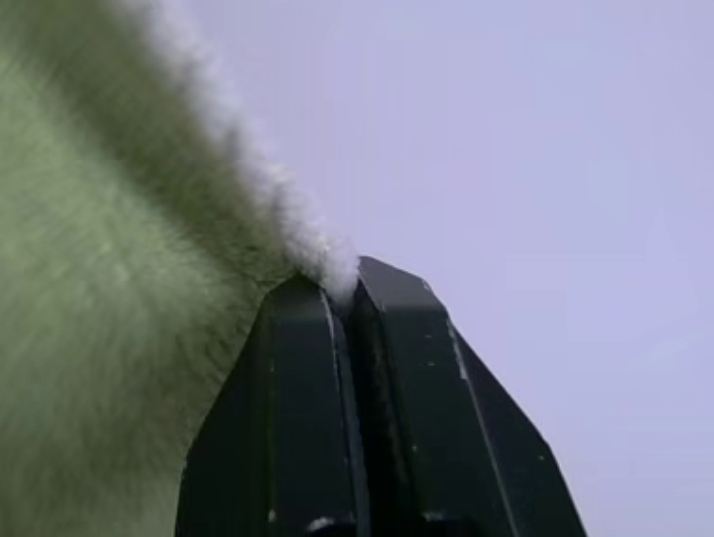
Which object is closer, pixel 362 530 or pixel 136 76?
pixel 362 530

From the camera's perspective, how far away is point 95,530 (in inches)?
3.75

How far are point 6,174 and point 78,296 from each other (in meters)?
0.019

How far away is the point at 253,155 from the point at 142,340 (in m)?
0.028

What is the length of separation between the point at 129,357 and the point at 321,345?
3.3 centimetres

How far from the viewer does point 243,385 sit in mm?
69

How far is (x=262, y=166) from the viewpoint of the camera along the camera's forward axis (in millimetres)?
85

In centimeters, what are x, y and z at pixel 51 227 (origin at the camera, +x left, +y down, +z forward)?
(4.1, -0.5, 9.5)

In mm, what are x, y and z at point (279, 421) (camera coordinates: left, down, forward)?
(7, 13, 63)

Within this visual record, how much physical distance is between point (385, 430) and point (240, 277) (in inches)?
1.24

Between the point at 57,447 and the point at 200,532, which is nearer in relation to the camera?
the point at 200,532

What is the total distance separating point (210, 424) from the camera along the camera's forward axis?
0.219ft

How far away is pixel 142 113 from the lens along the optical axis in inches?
3.52

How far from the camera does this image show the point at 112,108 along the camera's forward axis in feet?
0.297

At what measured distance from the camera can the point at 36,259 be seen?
94 millimetres

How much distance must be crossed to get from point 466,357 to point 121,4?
5.7 cm

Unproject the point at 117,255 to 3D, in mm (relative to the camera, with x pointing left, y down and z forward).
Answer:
(31, -2, 95)

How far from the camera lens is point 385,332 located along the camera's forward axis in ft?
0.247

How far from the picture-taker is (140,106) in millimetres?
89
